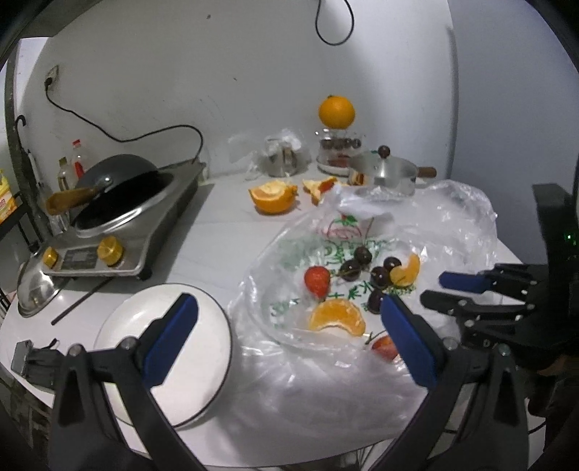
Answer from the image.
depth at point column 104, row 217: 31.1 centimetres
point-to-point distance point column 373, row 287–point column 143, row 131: 74.5 centimetres
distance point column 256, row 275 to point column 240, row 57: 61.2 centimetres
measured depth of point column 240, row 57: 47.9 centimetres
